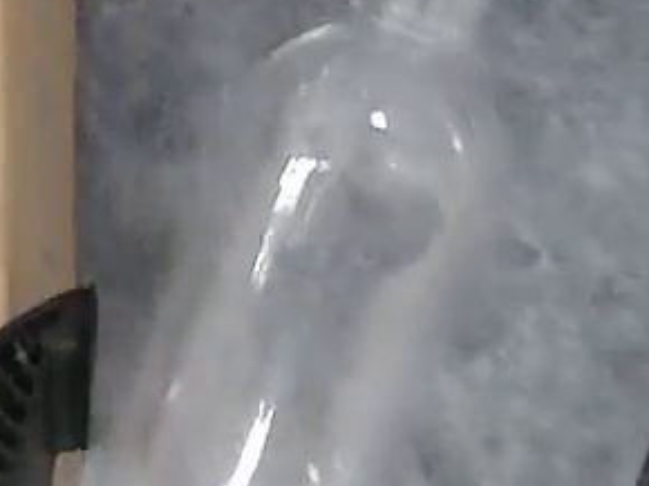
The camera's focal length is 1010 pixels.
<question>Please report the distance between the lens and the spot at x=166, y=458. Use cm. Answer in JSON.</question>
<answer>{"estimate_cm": 19.3}</answer>
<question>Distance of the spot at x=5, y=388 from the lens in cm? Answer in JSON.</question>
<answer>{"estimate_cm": 11.0}</answer>
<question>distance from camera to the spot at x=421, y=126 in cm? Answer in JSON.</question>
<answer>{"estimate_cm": 17.8}</answer>
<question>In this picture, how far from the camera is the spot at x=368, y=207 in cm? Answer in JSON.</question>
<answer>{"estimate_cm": 18.2}</answer>
